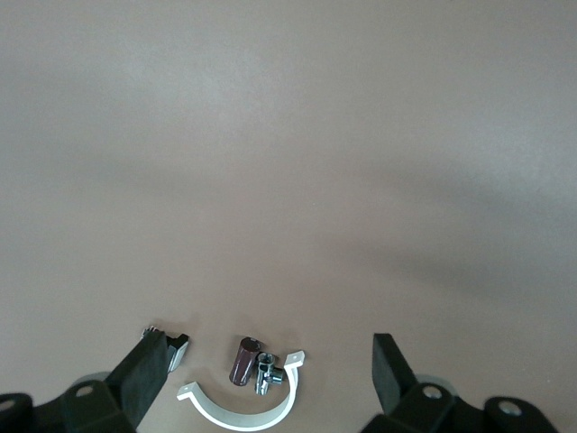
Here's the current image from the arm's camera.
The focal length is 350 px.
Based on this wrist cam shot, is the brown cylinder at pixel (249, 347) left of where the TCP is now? yes
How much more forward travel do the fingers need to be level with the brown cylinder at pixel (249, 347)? 11.8 in
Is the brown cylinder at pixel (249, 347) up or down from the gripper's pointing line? down
